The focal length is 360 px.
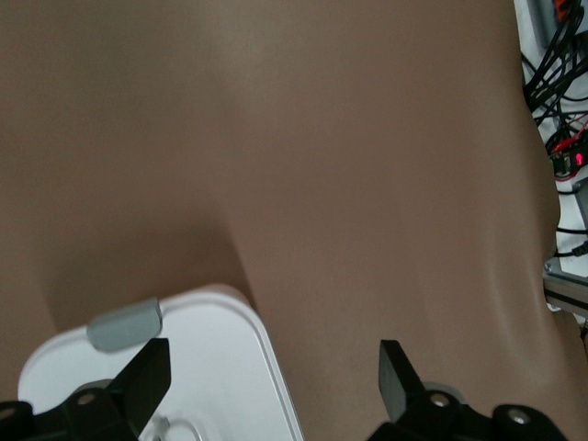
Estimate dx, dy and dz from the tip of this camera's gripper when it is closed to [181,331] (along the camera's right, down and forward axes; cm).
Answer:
(-9.6, 3.6, 16.1)

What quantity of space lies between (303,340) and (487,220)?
0.315m

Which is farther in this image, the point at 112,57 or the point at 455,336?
the point at 455,336

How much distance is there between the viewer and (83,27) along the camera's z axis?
1.433 feet

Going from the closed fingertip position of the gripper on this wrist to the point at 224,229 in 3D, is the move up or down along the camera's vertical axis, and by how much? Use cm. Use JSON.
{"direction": "up", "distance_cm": 5.6}

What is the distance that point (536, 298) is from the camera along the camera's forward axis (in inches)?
20.82

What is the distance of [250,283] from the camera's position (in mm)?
484

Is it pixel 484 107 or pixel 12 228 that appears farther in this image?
pixel 484 107

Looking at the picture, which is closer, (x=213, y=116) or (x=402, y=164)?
(x=213, y=116)

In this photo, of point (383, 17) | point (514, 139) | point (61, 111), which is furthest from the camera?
point (514, 139)

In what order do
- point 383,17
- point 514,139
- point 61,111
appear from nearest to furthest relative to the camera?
point 61,111 < point 383,17 < point 514,139

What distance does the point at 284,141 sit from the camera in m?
0.474

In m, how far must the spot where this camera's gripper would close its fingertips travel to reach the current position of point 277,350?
0.351

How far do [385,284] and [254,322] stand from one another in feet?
0.773

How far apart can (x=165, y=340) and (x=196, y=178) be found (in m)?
0.344

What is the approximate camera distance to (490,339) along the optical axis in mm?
529

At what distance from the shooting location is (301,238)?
487mm

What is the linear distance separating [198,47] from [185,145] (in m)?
0.126

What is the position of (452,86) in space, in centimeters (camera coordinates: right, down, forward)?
(21.6, -19.1, 49.1)

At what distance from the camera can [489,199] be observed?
511 millimetres

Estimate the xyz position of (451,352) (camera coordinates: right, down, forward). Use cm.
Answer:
(22.9, 18.9, 52.4)

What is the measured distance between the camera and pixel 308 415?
19.99 inches

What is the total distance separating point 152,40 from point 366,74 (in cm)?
28.0

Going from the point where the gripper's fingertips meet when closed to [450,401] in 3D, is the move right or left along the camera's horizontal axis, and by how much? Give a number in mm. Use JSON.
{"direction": "right", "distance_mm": 55}

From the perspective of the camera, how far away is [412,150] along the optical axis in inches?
19.40

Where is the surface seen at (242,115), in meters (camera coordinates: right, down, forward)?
(-0.072, -0.143, 0.465)

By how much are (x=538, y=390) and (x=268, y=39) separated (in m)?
0.649
